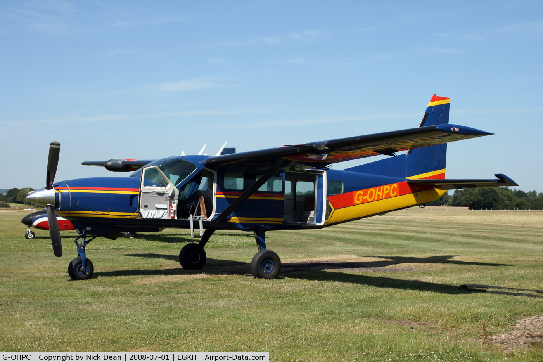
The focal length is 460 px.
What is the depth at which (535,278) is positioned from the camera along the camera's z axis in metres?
12.0

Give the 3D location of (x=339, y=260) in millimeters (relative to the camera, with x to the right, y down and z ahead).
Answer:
(2566, 2965, 17422)

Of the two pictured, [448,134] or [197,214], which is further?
[197,214]

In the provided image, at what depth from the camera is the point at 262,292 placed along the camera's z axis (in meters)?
10.3

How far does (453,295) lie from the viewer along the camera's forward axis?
9.66 m

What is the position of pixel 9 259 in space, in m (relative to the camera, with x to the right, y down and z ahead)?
(-9.32, 2.79, 16.56)

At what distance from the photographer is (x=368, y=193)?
1495 cm

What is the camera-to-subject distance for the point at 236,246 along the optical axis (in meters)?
23.3

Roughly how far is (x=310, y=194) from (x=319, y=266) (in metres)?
2.63

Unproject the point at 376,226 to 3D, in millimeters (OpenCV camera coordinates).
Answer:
(10144, 4334, 44781)

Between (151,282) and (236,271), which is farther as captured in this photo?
(236,271)

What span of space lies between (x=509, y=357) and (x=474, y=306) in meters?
2.86

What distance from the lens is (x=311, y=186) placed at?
14094 mm

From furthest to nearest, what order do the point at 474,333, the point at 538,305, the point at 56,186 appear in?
the point at 56,186
the point at 538,305
the point at 474,333

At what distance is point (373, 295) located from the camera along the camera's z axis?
387 inches

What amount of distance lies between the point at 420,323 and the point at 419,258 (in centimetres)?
1110

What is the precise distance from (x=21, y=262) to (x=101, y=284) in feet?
21.3

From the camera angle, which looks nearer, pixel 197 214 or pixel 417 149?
pixel 197 214

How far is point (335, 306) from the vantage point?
8688mm

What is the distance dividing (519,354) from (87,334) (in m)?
5.67

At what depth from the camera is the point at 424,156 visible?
1611 centimetres

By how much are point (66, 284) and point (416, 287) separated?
8215mm

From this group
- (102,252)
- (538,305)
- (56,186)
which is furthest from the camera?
(102,252)
